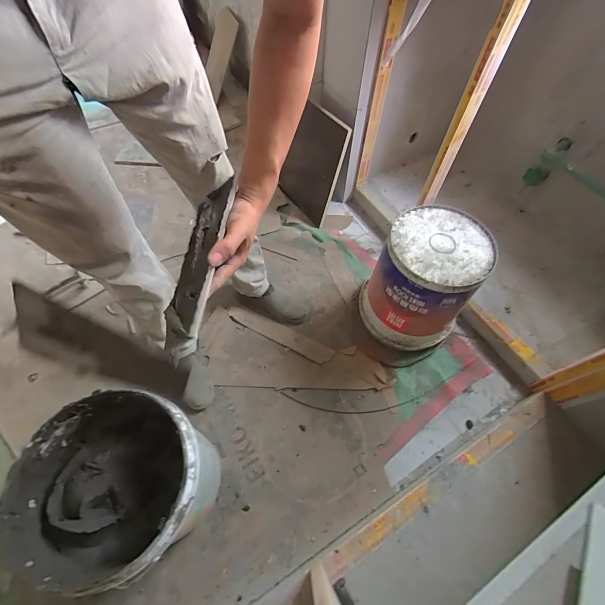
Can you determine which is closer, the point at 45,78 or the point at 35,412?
the point at 45,78

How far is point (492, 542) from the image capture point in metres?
0.775

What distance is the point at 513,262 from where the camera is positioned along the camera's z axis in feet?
3.948

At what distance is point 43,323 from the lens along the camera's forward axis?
0.999 feet

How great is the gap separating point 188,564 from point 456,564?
2.097 feet

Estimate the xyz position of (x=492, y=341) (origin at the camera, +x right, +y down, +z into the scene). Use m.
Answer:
(0.650, 0.135, 1.087)

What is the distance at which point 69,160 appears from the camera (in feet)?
1.673

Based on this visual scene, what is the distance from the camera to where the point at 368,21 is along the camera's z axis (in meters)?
0.861

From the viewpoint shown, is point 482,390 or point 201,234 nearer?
point 201,234

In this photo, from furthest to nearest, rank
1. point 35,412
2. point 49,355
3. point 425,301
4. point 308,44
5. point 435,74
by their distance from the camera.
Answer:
point 435,74 → point 35,412 → point 425,301 → point 308,44 → point 49,355

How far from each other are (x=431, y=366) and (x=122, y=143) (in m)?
1.738

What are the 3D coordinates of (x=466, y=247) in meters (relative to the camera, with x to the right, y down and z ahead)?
(0.422, -0.142, 0.819)

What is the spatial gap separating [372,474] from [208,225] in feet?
2.602

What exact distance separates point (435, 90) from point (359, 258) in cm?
65.6

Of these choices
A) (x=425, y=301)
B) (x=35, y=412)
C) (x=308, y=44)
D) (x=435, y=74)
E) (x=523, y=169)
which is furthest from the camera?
(x=523, y=169)

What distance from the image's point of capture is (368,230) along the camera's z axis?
1.334 metres

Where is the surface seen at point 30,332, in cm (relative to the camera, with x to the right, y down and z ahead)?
(-26.7, 3.0, 31.2)

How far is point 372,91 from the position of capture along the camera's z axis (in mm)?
1025

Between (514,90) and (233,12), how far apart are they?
1.377m

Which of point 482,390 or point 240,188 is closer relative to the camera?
point 240,188

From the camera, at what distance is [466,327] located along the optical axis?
3.830ft

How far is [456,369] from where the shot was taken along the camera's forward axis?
104.5 cm

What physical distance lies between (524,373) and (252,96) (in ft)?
3.529
